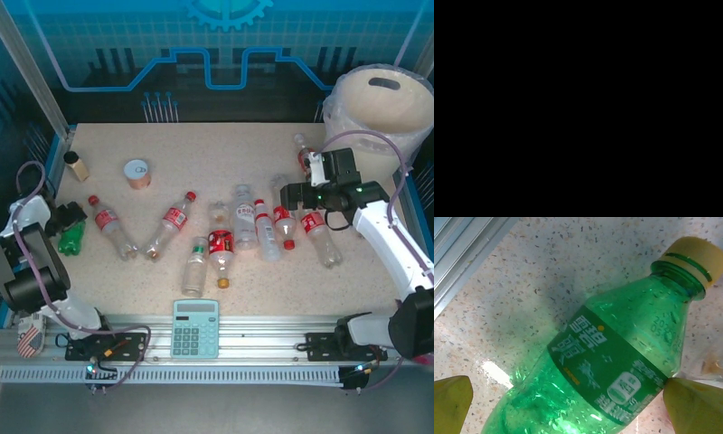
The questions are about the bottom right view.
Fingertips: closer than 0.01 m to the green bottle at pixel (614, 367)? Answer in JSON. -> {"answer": false}
